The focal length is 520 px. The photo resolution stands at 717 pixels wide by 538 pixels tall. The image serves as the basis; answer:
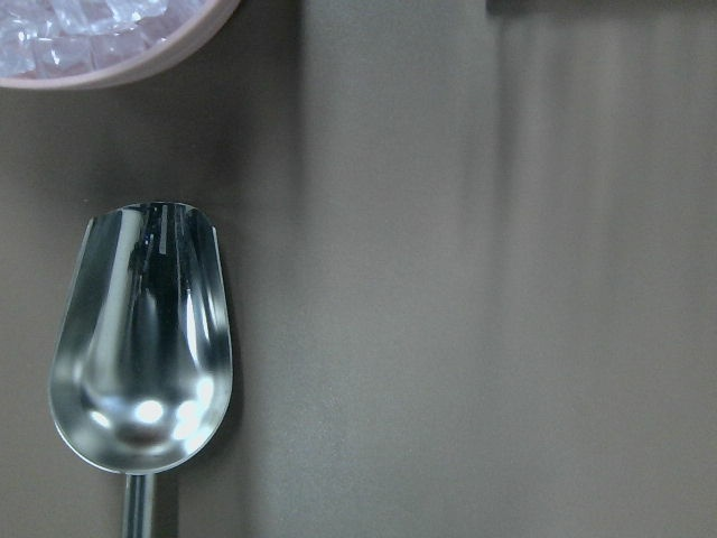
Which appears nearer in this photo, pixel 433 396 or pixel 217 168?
pixel 217 168

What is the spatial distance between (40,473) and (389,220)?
0.888ft

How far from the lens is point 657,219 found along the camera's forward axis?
0.33m

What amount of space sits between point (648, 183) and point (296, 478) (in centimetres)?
28.9

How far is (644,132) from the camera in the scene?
318mm

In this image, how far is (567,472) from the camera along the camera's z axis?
13.42 inches

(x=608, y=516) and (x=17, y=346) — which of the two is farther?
(x=608, y=516)

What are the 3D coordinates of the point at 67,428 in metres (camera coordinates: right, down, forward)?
(-0.161, 0.089, 0.284)

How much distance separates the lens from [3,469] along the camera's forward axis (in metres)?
0.32

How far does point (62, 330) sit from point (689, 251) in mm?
379

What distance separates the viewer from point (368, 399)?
33.0 cm

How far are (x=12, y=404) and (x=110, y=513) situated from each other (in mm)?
92

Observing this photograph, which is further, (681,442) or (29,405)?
(681,442)

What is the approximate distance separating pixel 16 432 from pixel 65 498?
52 mm

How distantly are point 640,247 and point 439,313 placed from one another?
0.437 ft

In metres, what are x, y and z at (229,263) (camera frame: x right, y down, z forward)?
(-0.080, -0.002, 0.316)

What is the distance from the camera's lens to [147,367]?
0.969ft

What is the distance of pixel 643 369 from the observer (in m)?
0.34

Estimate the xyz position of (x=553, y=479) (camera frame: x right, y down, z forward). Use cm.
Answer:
(12.8, 14.0, 34.1)

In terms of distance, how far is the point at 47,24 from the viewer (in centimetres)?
23.2

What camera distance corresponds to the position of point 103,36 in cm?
23.5
